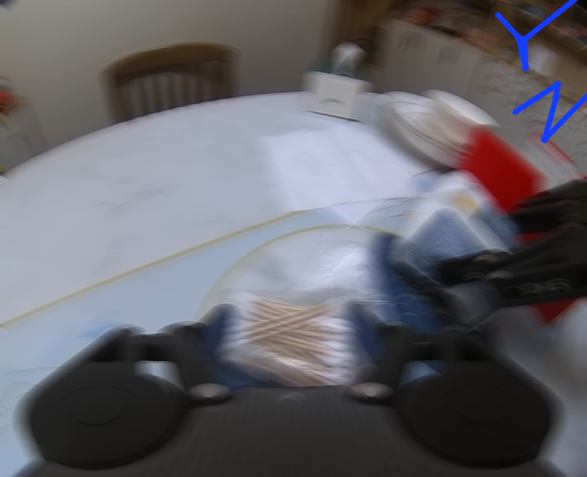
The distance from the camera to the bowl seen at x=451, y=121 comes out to 297 millimeters.
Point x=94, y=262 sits 194 millimeters from the camera.
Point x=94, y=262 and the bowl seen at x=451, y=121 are 440 millimeters apart.
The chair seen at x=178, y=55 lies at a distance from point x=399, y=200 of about 904 millimeters.
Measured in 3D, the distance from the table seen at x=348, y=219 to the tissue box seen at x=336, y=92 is 240 millimeters.
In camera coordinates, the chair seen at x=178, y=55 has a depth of 725 millimeters.
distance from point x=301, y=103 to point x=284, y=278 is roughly 348 millimeters
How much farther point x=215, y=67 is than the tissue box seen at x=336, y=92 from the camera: 434 millimeters.
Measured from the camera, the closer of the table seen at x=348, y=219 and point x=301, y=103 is the table seen at x=348, y=219.
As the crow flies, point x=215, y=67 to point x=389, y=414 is 1049 millimeters.
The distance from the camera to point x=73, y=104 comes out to 655 millimeters.
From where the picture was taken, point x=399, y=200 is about 283 millimeters away.
